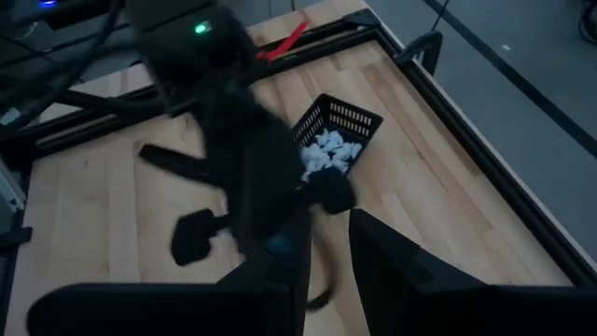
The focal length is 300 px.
**Question:** How much distance separates the camera from the spot at pixel x=453, y=58? In cm, please. Round it.
**Answer:** 175 centimetres

**Question:** How far away from the viewer does the spot at pixel x=0, y=275 sit? In cm, please. Round it.
**Answer:** 46 centimetres

**Question:** Do you think the spot at pixel x=491, y=64 or the spot at pixel x=232, y=95 is closer to the camera?
**Answer:** The spot at pixel x=232, y=95

